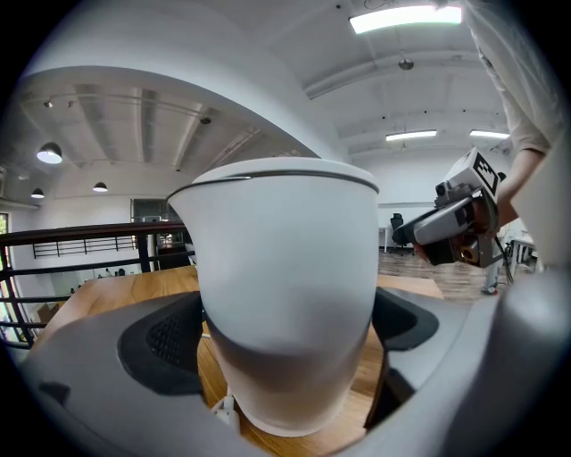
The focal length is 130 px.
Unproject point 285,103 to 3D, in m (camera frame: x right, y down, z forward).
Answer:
(-0.028, -1.837, 1.575)

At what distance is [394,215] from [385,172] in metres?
1.417

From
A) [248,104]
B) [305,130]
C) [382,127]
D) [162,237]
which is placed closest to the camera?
[248,104]

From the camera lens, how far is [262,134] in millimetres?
3216

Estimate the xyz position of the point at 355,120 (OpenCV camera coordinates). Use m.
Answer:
(1.727, -2.705, 2.650)

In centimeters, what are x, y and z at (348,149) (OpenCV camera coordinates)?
(204.4, -262.2, 389.4)

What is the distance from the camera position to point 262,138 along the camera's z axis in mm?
3476

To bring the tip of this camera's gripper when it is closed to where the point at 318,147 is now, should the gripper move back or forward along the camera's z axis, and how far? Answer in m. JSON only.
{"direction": "forward", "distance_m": 2.181}

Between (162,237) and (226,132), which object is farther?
(162,237)

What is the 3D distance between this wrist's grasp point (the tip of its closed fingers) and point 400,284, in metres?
0.480

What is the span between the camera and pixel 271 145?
12.505 feet

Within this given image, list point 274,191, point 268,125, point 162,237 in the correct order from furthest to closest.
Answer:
point 162,237, point 268,125, point 274,191

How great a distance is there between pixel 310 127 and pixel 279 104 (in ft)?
2.617

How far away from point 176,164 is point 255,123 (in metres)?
4.997

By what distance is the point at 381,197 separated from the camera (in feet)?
12.415

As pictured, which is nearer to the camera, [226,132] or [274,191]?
[274,191]

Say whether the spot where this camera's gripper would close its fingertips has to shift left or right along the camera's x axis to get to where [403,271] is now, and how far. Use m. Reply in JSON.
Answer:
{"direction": "right", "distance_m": 2.297}

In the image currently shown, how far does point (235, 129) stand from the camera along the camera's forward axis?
9.952 feet

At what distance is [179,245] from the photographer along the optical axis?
519.7 cm

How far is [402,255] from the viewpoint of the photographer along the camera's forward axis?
304.8 cm

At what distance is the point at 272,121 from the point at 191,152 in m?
4.188

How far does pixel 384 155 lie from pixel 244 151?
4679mm

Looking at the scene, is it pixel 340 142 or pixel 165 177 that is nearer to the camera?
pixel 340 142

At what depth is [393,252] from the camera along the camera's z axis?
11.574 ft

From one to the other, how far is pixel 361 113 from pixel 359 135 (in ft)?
2.100

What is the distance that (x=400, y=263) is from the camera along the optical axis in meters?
2.539

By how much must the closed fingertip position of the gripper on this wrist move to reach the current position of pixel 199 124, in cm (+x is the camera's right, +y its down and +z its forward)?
(-226.1, -272.6, 248.7)
